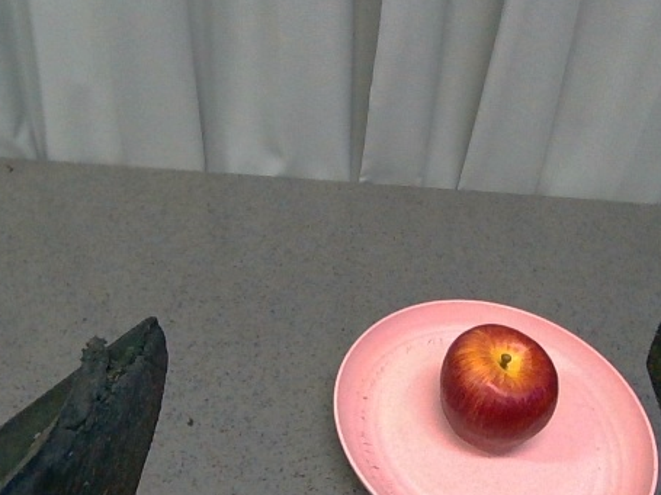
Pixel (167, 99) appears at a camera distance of 70.1cm.
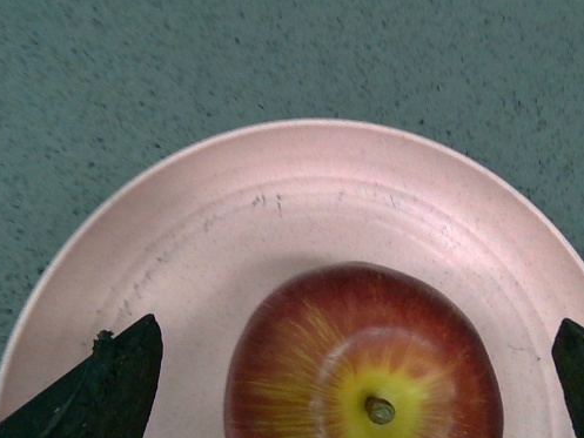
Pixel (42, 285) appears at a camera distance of 15.9cm.
